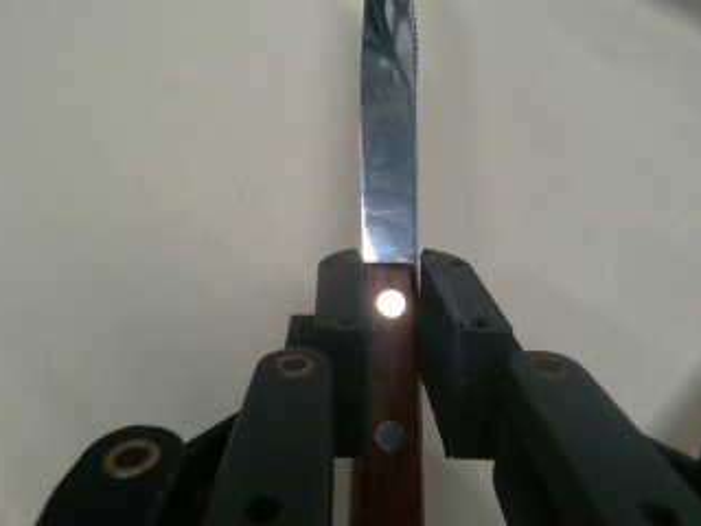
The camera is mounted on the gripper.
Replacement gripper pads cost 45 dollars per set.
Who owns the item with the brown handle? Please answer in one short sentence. I can't tell from the photo who owns it.
How far back from the lens is the knife at [388, 187]? Tell me briefly. About 10 centimeters from the camera.
distance from the knife at [388, 187] to the spot at [101, 165]? Tell me briefly. Close to 12 centimeters.
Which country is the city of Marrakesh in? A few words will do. Morocco
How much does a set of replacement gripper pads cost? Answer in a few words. 45 dollars
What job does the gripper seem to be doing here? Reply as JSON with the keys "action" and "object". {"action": "grasping", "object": "knife"}
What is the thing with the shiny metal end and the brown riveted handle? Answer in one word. Knife
does the camera sit more than 11 centimeters from the spot at [101, 165] Yes.
I'd like the distance from the camera to pixel [697, 95]. Tell me briefly. 14 centimeters.
